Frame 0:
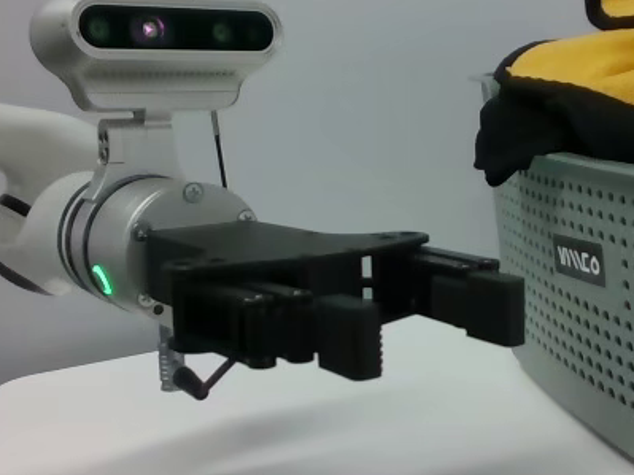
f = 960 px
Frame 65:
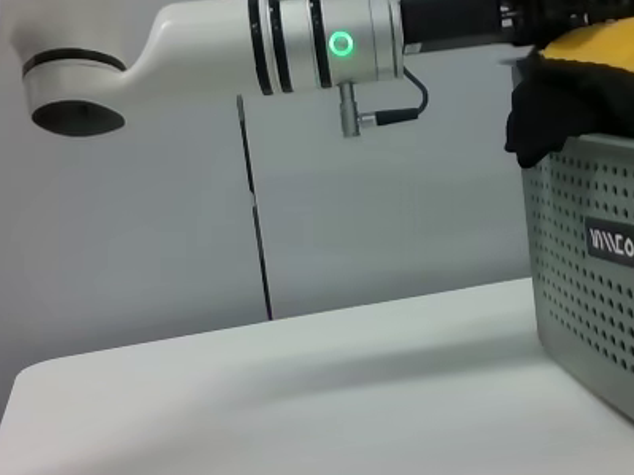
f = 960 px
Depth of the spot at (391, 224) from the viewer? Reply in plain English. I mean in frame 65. 0.856 m, roughly.
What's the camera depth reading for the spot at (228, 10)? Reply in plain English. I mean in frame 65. About 0.510 m.
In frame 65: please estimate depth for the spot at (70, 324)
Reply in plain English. The spot at (70, 324) sits about 0.829 m away.
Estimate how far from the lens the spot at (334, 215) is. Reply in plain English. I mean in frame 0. Its depth is about 0.852 m.
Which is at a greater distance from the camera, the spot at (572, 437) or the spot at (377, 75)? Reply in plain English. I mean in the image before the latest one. The spot at (377, 75) lies farther out.
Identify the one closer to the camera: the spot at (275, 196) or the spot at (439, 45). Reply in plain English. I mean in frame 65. The spot at (439, 45), I think.
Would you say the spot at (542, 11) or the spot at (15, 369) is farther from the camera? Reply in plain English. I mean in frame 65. The spot at (15, 369) is deeper.
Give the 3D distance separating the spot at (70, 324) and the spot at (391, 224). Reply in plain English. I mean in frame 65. They're about 0.288 m apart.
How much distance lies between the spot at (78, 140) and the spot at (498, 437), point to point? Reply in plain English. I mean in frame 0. Estimated: 0.283 m.
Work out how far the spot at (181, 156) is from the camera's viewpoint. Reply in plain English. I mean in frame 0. About 0.821 m from the camera.
